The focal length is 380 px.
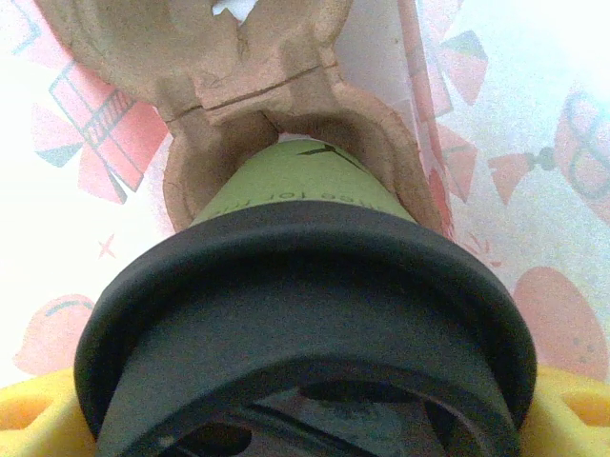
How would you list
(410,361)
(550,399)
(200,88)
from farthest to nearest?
1. (200,88)
2. (550,399)
3. (410,361)

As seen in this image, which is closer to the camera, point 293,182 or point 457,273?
point 457,273

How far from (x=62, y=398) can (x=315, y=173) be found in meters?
0.071

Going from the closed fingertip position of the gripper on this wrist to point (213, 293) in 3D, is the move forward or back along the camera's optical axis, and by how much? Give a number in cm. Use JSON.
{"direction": "back", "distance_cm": 3.4}

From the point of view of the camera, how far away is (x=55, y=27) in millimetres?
135

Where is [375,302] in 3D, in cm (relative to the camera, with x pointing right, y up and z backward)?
(1.0, -1.0, -5.6)

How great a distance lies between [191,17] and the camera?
14.8 cm

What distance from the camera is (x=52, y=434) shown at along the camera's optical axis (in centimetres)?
7.1

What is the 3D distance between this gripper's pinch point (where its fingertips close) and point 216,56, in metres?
0.111

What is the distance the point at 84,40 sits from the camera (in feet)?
0.443

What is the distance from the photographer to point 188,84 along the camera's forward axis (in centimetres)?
12.9

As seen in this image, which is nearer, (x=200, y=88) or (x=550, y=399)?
(x=550, y=399)

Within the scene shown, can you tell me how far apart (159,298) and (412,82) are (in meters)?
0.150

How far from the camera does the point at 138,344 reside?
64mm

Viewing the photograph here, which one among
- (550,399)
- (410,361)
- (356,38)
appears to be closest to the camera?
(410,361)

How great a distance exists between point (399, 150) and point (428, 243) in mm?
76

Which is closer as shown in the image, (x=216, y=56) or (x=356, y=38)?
(x=216, y=56)

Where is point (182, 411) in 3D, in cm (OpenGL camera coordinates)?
(-1.6, -2.4, -5.0)

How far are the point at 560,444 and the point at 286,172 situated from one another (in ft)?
0.260

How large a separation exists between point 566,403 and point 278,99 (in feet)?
0.356

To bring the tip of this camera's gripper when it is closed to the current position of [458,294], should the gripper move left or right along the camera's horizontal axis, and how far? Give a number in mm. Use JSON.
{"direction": "right", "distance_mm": 26}

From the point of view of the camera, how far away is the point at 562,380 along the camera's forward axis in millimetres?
75

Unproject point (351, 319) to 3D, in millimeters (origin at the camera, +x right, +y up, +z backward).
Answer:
(6, -12, -53)

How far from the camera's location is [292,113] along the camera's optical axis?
0.125 m

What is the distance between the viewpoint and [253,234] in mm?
56

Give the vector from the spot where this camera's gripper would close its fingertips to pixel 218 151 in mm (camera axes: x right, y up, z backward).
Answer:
(-33, 66, -47)
